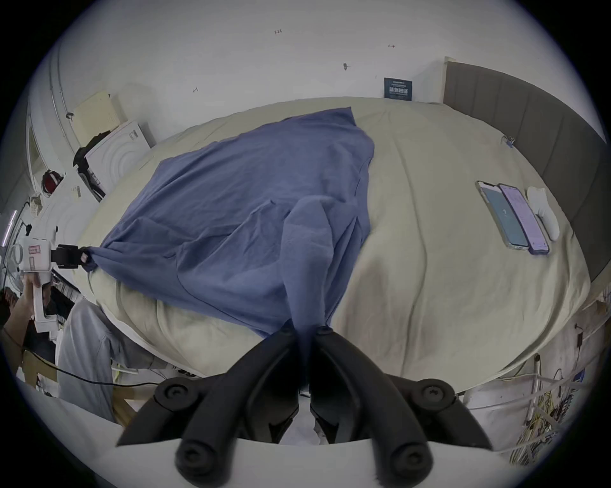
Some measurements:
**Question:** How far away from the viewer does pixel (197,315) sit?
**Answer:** 16.5 cm

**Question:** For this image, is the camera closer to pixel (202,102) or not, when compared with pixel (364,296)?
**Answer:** no

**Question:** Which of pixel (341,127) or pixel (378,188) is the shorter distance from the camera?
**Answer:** pixel (378,188)

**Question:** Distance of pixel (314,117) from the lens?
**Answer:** 36.7 cm

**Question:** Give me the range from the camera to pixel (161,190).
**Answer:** 31.8 cm

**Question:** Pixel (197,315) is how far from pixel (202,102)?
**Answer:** 139.5 cm

